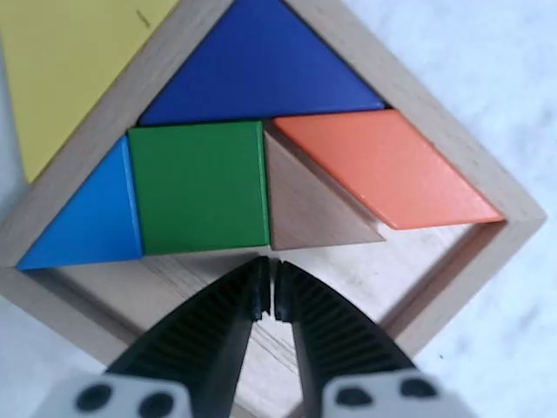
Q1. What distance separates pixel (531, 130) from the tray @ (157, 282) (inches)?
A1. 5

Q2. What's the length of the vector from pixel (223, 179) to the yellow triangle @ (70, 78) (inches)?
A2. 2

Q3. Compare the yellow triangle @ (70, 78) with pixel (531, 130): which one is closer to the camera?
A3. yellow triangle @ (70, 78)

Q4. Pixel (312, 196): less than 10 inches from camera?
A4. Yes

Q5. If I'm looking through this camera, how far away is pixel (374, 219) (inches)?
A5. 5

Q6. Distance of pixel (362, 222) from the lens (inches)?
A6. 5

